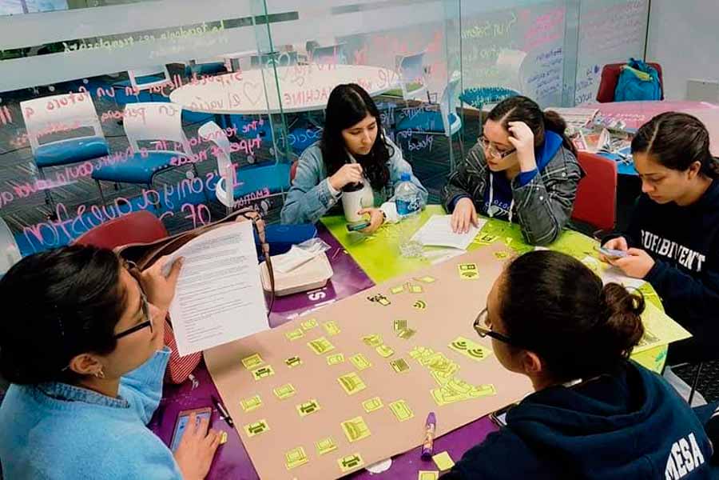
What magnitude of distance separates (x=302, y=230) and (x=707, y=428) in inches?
50.2

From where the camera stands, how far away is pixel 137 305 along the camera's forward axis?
102 cm

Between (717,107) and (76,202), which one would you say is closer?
(76,202)

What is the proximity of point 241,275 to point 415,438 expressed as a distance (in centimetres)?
53

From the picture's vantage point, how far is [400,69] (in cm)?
372

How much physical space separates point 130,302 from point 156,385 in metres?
0.30

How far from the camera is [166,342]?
51.4 inches

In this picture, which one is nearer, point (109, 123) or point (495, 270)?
point (495, 270)

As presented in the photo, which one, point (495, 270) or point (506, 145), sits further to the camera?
point (506, 145)

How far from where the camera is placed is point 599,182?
224cm

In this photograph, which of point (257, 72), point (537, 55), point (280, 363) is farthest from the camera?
point (537, 55)

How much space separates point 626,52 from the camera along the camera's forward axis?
203 inches

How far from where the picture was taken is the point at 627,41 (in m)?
5.12

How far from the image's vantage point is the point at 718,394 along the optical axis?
2.16 metres

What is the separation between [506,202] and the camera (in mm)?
2037

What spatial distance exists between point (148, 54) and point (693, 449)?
8.36ft

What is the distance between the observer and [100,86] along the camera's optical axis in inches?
97.0

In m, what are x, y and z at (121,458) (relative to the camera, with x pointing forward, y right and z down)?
(0.89, -0.39, 0.35)

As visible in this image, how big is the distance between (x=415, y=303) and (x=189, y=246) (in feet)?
2.05

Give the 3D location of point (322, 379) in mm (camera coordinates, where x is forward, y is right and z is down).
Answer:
(1246, -84, 315)

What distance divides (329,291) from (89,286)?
0.79 m

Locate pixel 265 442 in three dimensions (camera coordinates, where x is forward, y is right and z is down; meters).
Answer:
(1.09, -0.19, 0.40)

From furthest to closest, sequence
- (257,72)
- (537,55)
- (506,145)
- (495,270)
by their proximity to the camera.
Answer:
(537,55)
(257,72)
(506,145)
(495,270)
